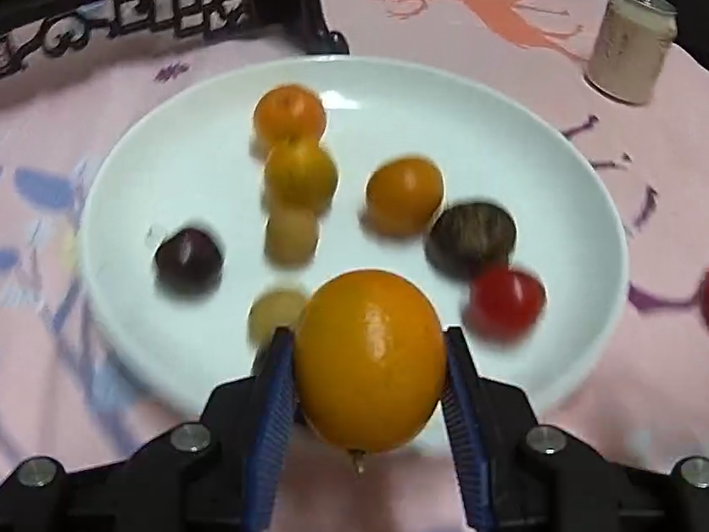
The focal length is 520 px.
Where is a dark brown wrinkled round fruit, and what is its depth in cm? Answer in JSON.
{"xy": [471, 238], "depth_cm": 22.8}
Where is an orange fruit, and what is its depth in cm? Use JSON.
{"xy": [367, 341], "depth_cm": 9.9}
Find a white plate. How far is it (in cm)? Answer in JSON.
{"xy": [184, 169], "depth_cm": 26.9}
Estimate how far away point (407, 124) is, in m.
0.321
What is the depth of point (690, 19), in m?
1.167
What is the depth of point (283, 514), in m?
0.160
